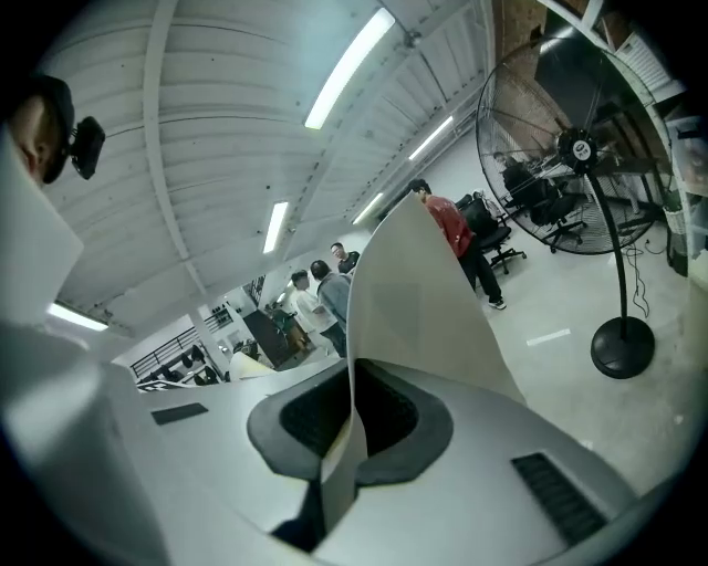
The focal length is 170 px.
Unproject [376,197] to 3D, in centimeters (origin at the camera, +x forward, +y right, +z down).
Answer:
(380.9, 49.9, -196.7)

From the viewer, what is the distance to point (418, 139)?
2812mm

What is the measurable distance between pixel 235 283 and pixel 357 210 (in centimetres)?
375.5

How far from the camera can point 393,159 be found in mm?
3333

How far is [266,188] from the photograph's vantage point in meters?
2.074

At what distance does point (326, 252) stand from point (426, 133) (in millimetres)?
3935

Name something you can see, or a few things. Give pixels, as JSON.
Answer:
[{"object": "cloth", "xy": [422, 300]}]

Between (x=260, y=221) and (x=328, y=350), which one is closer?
(x=260, y=221)

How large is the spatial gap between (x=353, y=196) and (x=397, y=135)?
5.979 feet

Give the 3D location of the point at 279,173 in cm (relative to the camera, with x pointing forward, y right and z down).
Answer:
(197.1, -105.8, -145.7)

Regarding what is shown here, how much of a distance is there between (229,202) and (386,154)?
309.2 centimetres

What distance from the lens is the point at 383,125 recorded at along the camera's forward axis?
7.102 feet

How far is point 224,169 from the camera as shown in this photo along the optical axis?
1.360 m

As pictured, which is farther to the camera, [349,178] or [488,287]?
[349,178]

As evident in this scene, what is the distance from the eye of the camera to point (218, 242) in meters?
2.303

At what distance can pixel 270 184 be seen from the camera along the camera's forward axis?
204.8 cm

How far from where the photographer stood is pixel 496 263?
220.4cm

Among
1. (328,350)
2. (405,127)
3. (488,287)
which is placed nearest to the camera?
(488,287)
